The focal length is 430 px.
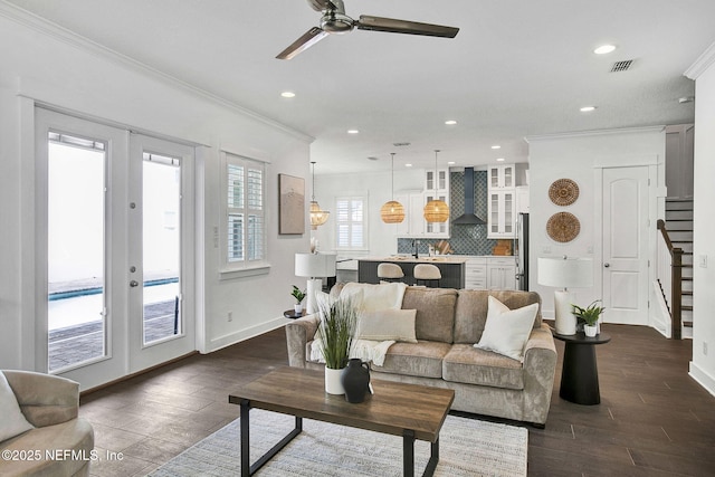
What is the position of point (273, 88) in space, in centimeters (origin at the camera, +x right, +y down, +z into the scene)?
(-89, -158, 450)

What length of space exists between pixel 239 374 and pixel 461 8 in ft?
11.8

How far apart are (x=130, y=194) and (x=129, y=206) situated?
11 centimetres

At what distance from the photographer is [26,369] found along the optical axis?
303 cm

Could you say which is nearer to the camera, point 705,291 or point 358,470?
point 358,470

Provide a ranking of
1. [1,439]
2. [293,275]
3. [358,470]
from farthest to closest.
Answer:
[293,275], [358,470], [1,439]

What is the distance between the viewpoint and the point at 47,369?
3229 mm

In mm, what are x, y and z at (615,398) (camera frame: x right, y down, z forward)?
(2097, 1301, 3473)

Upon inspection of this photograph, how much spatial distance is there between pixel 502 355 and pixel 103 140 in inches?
145

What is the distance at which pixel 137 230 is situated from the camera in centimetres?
399

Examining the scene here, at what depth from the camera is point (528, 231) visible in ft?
22.3

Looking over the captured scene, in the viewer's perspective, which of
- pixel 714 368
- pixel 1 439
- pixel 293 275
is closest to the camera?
pixel 1 439

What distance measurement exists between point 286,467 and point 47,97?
3.08m

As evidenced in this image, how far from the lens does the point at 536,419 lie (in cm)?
289

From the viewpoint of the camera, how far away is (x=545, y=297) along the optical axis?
6711mm

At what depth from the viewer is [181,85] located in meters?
4.29

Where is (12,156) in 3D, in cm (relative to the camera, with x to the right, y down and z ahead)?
(-238, -56, 294)

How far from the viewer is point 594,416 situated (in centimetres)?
312

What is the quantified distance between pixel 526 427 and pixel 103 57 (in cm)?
435

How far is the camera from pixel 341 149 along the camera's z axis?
7.73 m

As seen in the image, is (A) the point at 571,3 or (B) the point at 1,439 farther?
(A) the point at 571,3

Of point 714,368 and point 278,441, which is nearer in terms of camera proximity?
point 278,441

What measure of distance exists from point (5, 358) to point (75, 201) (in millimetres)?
1245
